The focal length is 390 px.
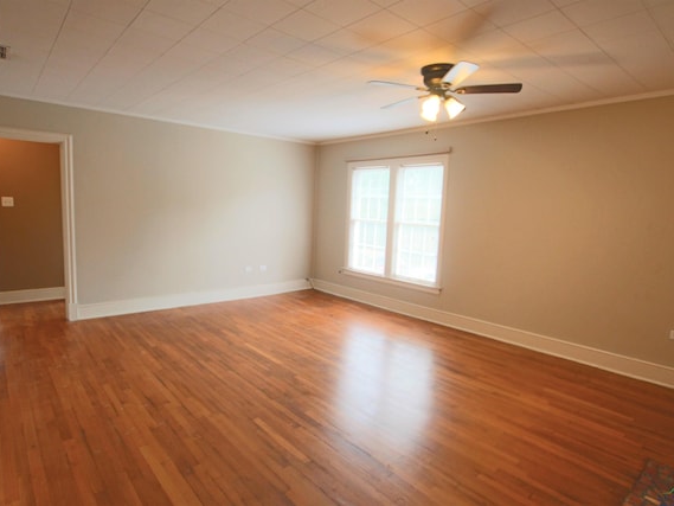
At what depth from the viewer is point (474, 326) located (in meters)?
4.97

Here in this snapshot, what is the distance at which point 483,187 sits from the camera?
480cm

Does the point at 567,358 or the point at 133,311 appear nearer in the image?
the point at 567,358

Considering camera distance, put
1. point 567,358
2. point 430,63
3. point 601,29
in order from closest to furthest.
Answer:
1. point 601,29
2. point 430,63
3. point 567,358

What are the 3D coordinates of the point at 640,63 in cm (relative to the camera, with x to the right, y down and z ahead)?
(223, -139, 287)

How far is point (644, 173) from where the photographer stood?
12.1ft

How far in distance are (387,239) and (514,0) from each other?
4042mm

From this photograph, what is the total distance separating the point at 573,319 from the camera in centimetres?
416

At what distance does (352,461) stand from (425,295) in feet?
11.0

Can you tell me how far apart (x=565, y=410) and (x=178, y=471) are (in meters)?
2.88

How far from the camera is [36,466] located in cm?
222

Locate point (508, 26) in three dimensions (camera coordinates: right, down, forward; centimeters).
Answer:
(103, -135, 232)

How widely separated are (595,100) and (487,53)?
1.86 meters

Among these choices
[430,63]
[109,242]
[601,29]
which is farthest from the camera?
[109,242]

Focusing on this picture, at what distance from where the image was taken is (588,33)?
2.40 meters

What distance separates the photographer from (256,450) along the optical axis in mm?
2436

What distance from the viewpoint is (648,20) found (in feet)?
7.25

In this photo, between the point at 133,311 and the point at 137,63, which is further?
the point at 133,311

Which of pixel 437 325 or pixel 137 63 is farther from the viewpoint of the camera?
pixel 437 325

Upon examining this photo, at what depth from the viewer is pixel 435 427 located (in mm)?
2797

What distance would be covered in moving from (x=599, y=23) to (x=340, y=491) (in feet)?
9.95

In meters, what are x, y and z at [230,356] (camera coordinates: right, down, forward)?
(-1.09, 1.05, 3.93)

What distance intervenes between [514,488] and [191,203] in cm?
517
